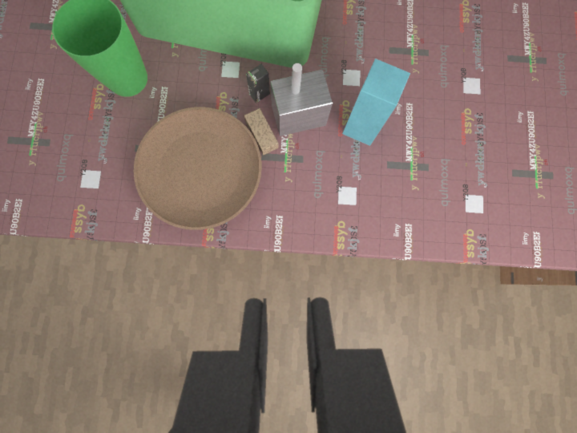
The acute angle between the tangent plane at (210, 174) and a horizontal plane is 0°.
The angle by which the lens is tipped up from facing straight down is 10°.
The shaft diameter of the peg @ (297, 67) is 1.1 centimetres.
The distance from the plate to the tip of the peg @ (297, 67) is 5.0 centimetres.
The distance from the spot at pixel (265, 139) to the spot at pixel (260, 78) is 7.7 centimetres.
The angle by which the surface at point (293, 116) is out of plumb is 0°.
